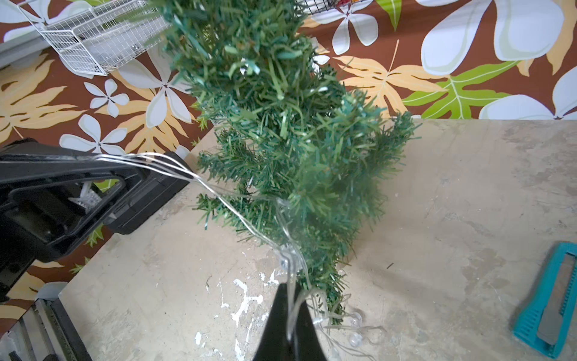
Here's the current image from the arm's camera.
To point right at the tree, I need to shift 1 cm to the right and 4 cm up.
The remaining forward travel before the fingers are even with the tree is 7 cm.
